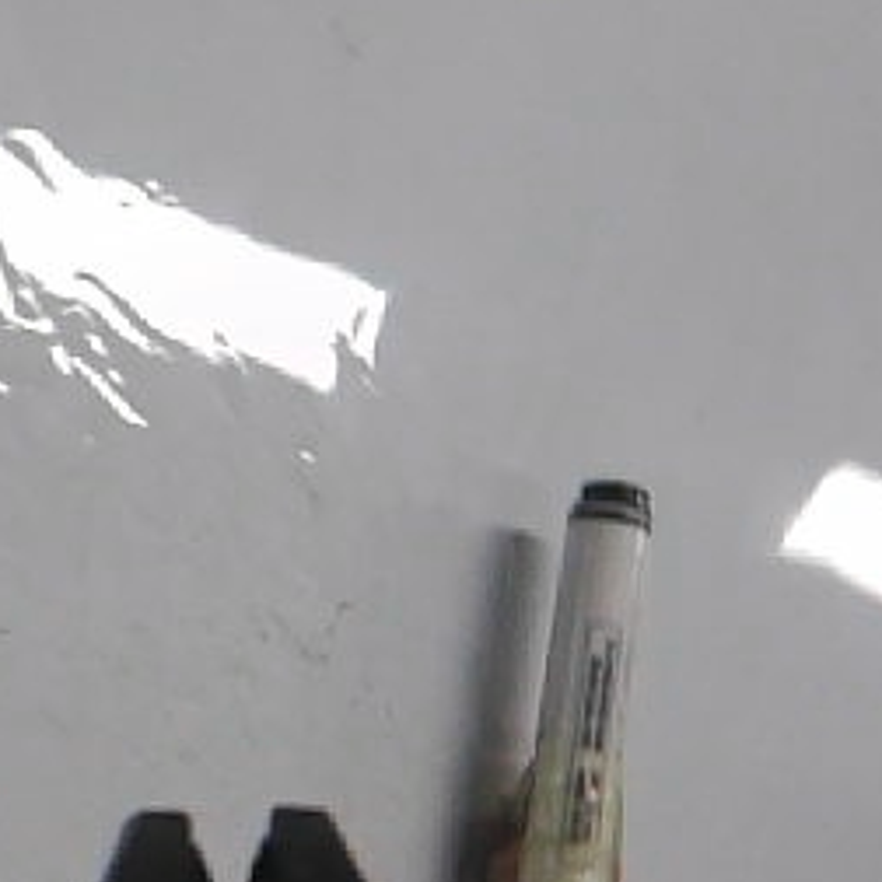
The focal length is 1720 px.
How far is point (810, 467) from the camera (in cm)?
38.4
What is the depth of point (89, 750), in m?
0.28
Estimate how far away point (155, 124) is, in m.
0.30
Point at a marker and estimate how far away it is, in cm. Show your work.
Position in the image: (572, 820)
Edges: (529, 800), (620, 807)
Size in the image = √((620 − 529)² + (807 − 800)²) = 91 px
Actual size ≈ 1.6 cm
Distance = focal length × actual size ÷ size in the image = 1720 × 1.6 ÷ 91 = 30.2 cm
